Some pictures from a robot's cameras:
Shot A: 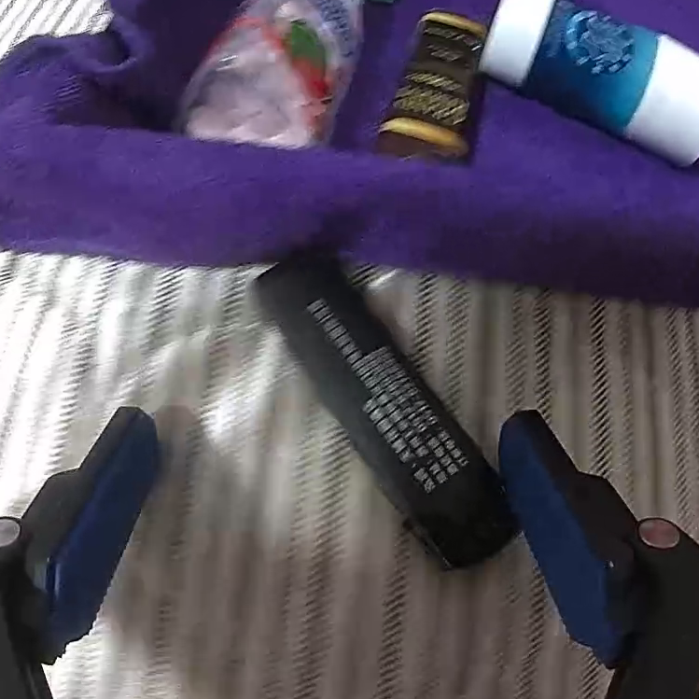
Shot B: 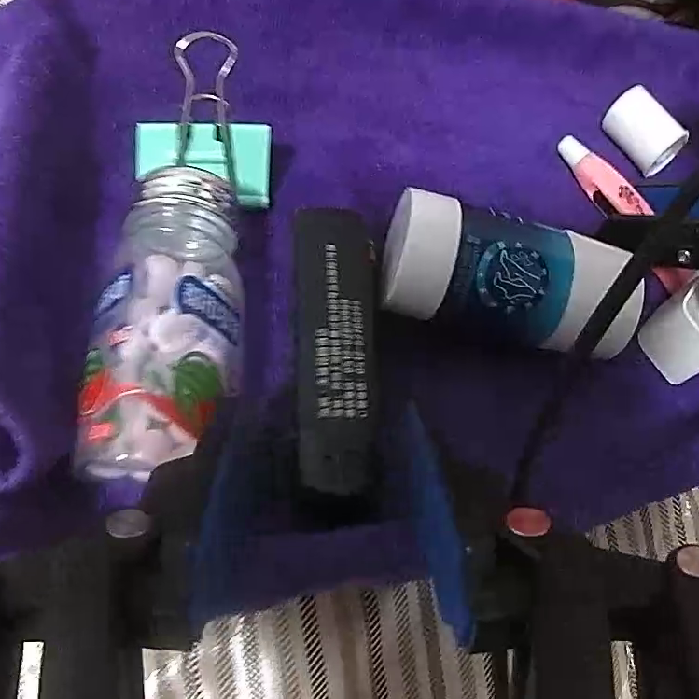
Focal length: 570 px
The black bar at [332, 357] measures 1.9 centimetres across.
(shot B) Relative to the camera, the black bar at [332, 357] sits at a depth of 13.5 centimetres.
